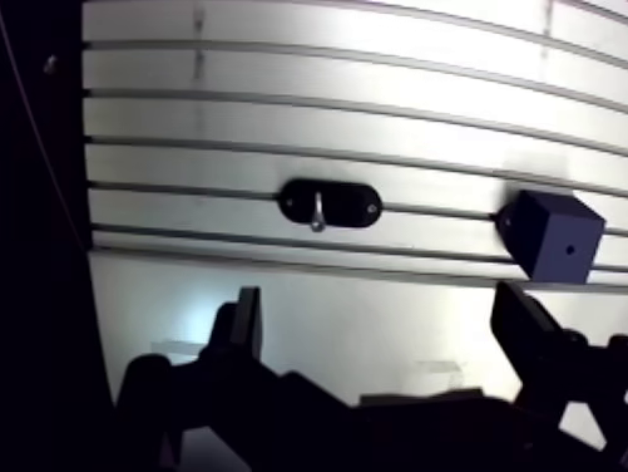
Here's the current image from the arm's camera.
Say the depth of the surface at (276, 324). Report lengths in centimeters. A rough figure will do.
54 cm
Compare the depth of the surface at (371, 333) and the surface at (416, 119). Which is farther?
the surface at (371, 333)
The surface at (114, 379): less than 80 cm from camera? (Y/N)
Y
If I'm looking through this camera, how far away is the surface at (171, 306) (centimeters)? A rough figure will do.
53 cm
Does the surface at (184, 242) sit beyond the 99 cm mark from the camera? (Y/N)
N
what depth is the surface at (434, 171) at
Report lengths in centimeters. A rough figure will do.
48 cm
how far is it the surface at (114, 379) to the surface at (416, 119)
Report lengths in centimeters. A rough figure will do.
48 cm
